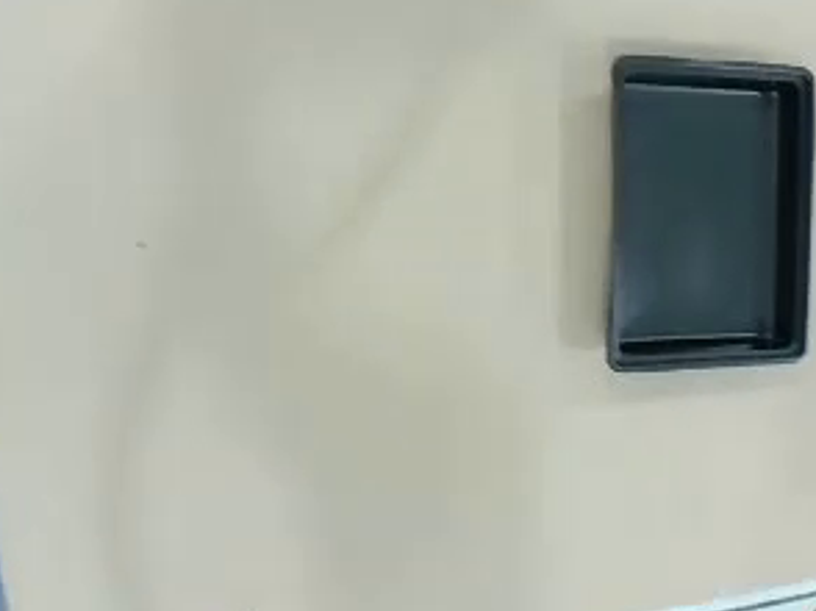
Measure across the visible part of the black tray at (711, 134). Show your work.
True span ≈ 18.8 cm
Edge pixels: (707, 364), (714, 64)
Span in the image = √((714 − 707)² + (364 − 64)²) = 300 px
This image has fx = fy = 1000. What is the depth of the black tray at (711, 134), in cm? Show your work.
Distance = focal length × true span ÷ span in the image = 1000 × 18.8 ÷ 300 = 62.7 cm
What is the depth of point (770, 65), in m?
0.60
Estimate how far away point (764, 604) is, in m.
0.85
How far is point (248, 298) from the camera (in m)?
0.56
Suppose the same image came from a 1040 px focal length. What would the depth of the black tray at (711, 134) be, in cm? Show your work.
Distance = focal length × true span ÷ span in the image = 1040 × 18.8 ÷ 300 = 65.2 cm
